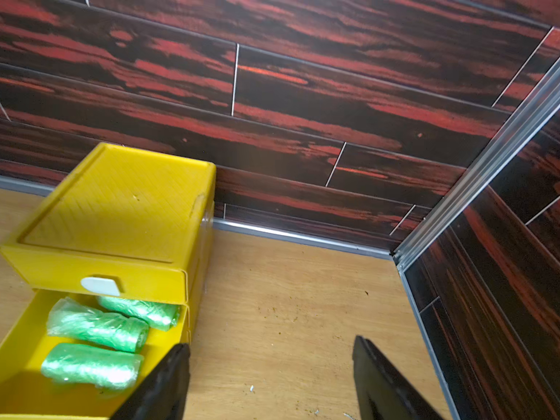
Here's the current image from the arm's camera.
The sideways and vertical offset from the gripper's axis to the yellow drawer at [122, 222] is 18cm left and 5cm down.
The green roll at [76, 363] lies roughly 31cm from the fingertips.
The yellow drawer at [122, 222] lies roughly 27cm from the fingertips.
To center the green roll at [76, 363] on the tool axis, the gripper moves 22cm left and 18cm down.
